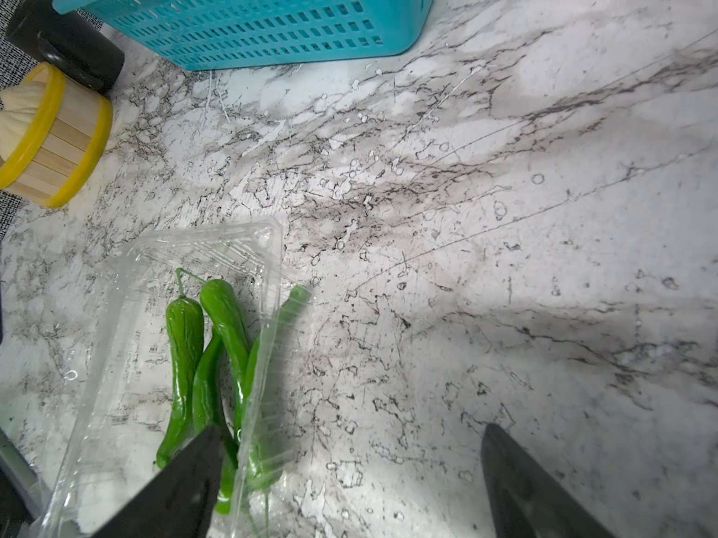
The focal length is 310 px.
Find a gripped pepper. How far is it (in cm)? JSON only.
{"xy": [183, 310], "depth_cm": 20.5}
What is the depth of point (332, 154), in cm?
22.5
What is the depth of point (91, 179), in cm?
40.4
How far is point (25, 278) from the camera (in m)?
0.41
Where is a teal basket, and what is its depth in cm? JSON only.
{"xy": [201, 33], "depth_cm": 26.1}
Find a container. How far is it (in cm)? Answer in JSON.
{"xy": [50, 164], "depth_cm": 37.9}
